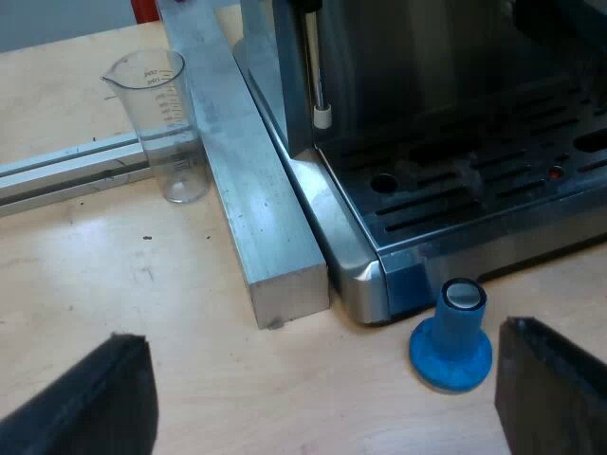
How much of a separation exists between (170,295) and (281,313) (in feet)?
0.29

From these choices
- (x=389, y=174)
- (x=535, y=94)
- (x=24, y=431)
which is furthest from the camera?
(x=535, y=94)

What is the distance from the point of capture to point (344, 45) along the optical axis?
379 millimetres

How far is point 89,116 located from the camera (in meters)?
0.57

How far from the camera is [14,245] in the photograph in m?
0.46

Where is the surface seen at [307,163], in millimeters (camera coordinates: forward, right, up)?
(421, -3, 58)

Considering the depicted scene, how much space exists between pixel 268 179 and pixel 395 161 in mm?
92

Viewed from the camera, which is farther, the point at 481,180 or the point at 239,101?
the point at 239,101

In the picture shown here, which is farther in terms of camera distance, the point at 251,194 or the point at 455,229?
the point at 251,194

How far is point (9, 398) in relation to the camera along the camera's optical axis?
371mm

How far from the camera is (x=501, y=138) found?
1.375 feet

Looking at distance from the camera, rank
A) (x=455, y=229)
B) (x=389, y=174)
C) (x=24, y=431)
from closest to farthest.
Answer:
(x=24, y=431) → (x=455, y=229) → (x=389, y=174)

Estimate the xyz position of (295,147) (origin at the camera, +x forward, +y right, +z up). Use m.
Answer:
(0.424, -0.012, 0.070)

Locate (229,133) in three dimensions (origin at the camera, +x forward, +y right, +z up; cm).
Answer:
(45.6, -6.5, 8.6)

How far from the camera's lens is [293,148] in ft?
1.39

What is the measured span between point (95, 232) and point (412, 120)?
266 mm

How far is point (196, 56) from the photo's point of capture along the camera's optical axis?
1.755ft

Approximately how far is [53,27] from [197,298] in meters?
0.62

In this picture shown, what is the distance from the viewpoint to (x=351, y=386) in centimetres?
36.0

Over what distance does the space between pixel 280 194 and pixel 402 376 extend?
0.15 metres

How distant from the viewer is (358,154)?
41.7 centimetres

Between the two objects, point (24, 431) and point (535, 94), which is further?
point (535, 94)

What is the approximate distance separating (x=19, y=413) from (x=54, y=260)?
0.40 m
